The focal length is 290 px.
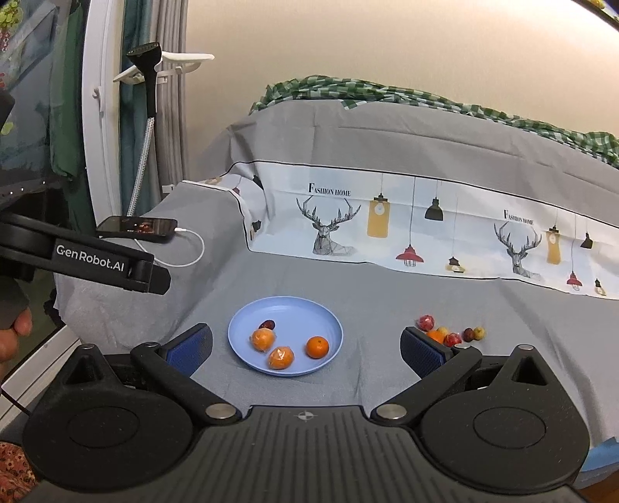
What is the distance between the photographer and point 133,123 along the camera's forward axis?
2.832 feet

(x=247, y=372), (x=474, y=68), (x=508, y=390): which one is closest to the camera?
(x=508, y=390)

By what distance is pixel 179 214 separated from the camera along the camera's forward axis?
22.36 inches

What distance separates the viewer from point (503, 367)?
0.067 metres

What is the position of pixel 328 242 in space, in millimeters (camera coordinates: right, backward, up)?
(60, -825, 49)

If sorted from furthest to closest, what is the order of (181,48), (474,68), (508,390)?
(181,48) > (474,68) > (508,390)

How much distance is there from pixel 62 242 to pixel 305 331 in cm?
44.9

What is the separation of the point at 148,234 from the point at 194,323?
189 millimetres

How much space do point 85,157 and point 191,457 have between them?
52.54 inches

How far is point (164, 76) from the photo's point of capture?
0.743 metres

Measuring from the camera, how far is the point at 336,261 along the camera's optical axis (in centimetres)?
76.5

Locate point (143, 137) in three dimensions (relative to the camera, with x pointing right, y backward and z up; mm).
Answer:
(-580, -844, 434)

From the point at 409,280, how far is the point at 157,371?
0.689 meters

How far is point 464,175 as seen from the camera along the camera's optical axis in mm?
747

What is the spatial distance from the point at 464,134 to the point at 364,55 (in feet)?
1.462

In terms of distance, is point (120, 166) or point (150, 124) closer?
point (150, 124)

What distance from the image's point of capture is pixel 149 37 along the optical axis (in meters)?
0.705

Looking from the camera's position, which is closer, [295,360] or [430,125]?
[295,360]

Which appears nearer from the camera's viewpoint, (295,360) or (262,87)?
(295,360)

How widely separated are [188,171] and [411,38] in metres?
1.068

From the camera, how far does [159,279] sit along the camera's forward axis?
15.2 centimetres

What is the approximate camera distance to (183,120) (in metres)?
1.072

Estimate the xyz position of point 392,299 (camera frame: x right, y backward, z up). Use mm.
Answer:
(190, -621, -88)
